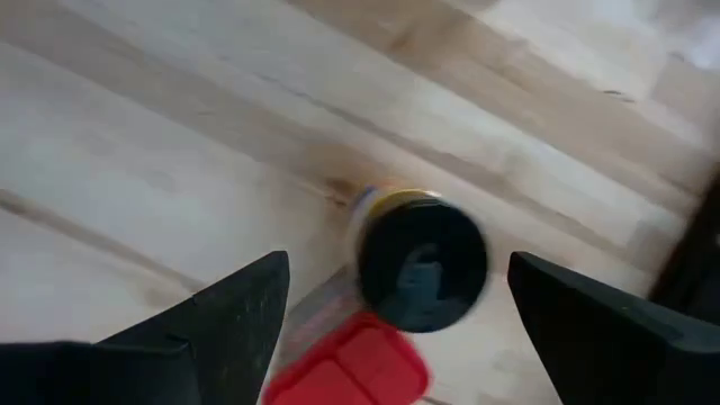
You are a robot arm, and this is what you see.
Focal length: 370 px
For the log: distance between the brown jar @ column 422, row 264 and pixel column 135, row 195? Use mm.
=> 183 mm.
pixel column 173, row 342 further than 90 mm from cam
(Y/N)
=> N.
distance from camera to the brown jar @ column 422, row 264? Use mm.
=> 118 mm.
